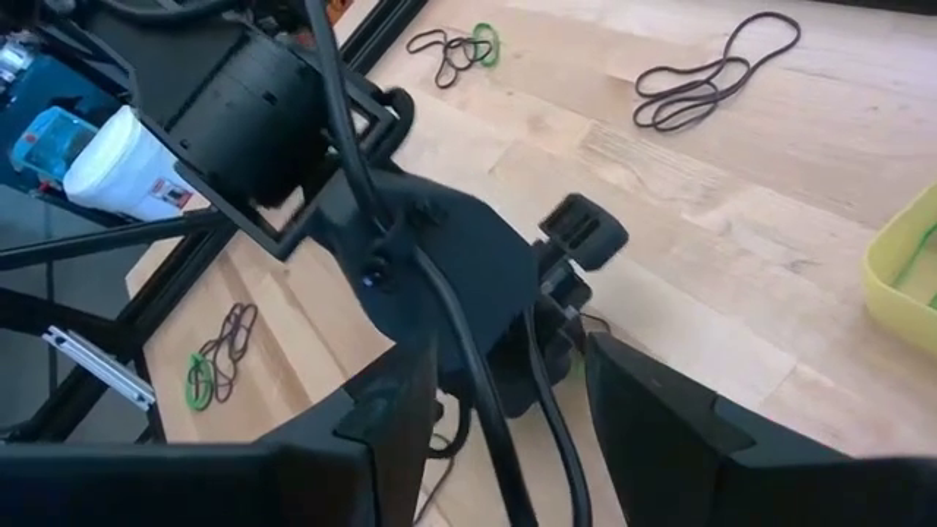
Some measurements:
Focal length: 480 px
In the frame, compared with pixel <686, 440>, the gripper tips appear higher.
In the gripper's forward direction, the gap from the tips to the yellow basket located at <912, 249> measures 16cm.
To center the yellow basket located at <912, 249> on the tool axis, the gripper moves 24cm to the right and 3cm down.
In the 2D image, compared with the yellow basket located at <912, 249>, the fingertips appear lower.
